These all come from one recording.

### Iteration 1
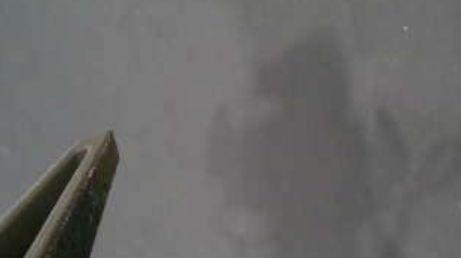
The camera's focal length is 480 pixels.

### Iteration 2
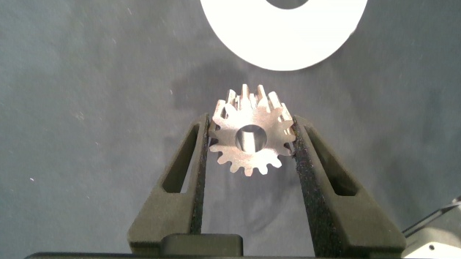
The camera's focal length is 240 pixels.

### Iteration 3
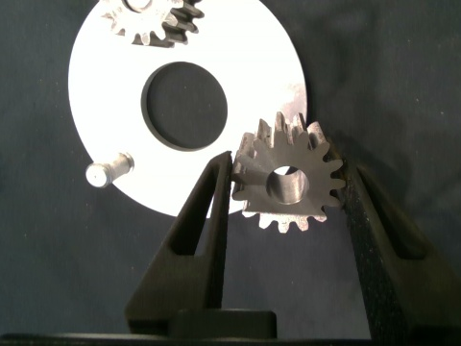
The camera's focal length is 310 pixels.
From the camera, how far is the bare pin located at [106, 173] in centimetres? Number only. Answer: 17.3
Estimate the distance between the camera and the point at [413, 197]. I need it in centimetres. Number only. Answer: 17.8
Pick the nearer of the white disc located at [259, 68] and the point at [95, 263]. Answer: white disc located at [259, 68]
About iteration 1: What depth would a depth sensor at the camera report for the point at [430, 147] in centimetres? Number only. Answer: 30.8
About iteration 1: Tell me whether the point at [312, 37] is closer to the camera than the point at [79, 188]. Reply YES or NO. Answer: NO.
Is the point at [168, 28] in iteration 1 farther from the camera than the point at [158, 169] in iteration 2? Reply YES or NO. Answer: YES.
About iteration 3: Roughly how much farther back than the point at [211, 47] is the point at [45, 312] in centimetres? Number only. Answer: 9.6
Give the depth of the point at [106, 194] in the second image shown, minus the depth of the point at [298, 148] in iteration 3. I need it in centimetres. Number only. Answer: 10.2
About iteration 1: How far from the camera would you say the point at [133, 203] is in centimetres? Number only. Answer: 34.8
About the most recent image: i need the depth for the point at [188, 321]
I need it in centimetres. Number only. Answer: 6.1
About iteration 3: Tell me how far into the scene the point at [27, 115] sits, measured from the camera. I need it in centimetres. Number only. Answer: 20.6
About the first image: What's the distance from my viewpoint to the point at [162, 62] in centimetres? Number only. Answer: 32.6
